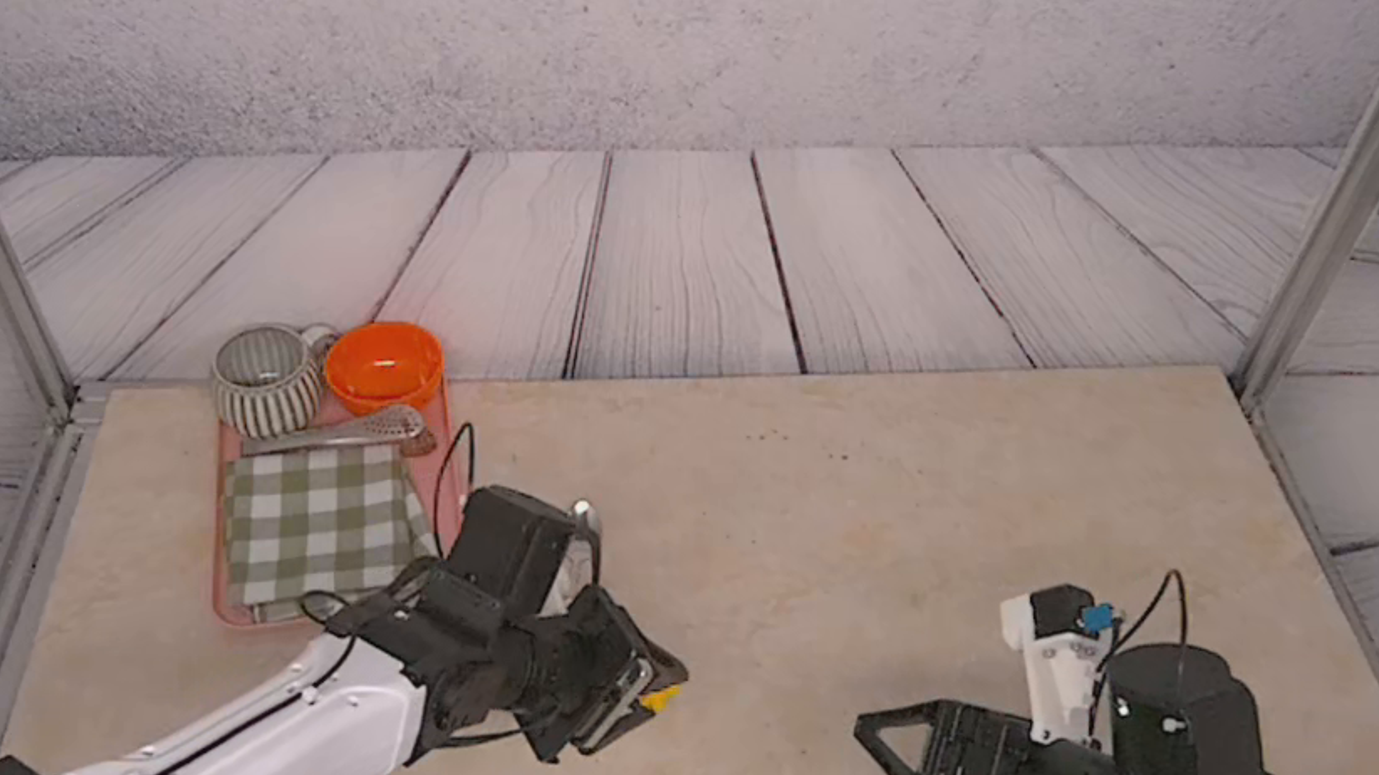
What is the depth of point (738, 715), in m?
1.01
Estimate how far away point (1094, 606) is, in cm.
74.0
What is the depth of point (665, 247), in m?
1.16
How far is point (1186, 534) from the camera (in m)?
1.12
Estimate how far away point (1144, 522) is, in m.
1.13
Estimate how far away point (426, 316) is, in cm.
121.2
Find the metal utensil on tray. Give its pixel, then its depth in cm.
(400, 430), 113.9 cm
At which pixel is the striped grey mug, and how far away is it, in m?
(260, 373), 1.227 m
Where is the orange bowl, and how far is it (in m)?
(378, 369), 1.206 m
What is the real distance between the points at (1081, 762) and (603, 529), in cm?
50.7
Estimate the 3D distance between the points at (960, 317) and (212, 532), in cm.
72.8
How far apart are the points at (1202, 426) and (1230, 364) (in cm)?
8.5
